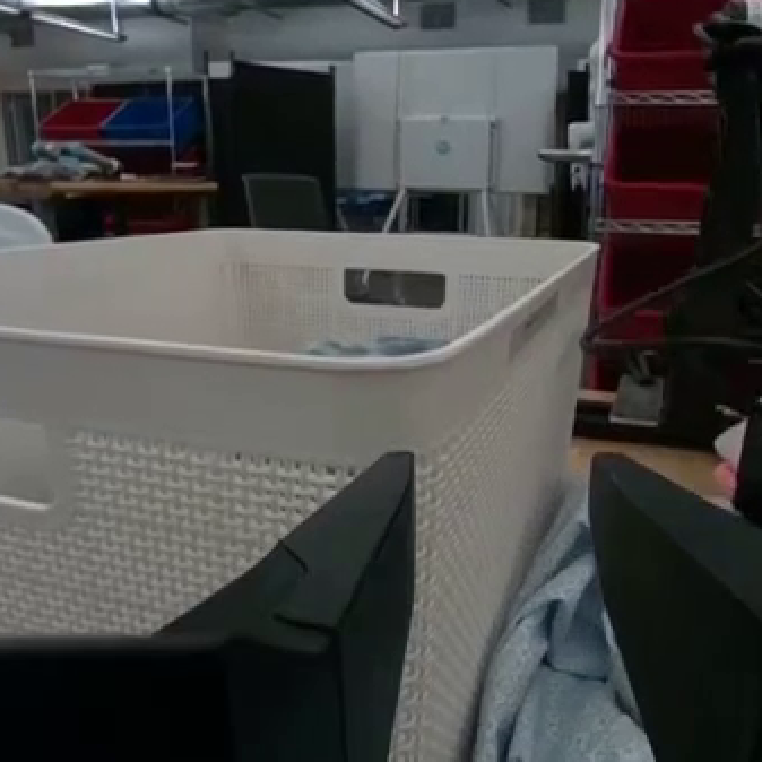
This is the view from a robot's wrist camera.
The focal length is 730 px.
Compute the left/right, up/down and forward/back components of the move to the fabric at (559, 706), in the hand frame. right 1.3 inches, down 6.6 inches, forward 4.9 inches
